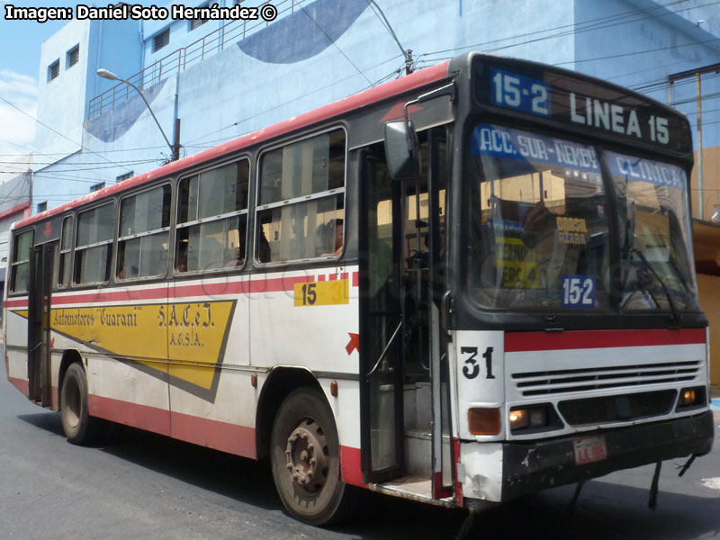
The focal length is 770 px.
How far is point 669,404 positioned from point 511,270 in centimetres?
162

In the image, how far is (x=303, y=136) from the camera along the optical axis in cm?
606

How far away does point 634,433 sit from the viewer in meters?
4.98

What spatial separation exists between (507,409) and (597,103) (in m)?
2.25

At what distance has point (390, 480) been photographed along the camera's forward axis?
16.8ft

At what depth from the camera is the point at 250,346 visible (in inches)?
251

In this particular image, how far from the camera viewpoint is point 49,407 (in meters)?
10.4

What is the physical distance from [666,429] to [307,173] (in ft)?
10.4

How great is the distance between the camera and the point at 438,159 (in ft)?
16.0

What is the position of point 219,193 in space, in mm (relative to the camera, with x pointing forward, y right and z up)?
(7023, -1291, 705)

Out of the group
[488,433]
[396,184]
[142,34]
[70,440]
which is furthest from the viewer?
[142,34]

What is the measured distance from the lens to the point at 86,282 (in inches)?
371

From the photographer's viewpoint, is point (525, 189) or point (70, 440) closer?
point (525, 189)

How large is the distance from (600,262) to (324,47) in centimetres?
1792

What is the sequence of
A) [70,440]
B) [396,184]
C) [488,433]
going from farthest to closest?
1. [70,440]
2. [396,184]
3. [488,433]

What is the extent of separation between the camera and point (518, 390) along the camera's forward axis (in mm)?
4516

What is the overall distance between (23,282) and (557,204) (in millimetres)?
8838

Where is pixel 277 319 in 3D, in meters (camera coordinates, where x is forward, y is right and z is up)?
(6.08, -0.65, -0.40)

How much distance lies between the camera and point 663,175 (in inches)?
222

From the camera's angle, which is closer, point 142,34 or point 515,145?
point 515,145

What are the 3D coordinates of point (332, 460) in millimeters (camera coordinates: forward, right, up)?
(5547, -199, -1378)

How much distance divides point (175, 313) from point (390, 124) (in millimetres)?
3553

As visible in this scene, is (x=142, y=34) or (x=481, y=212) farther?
(x=142, y=34)
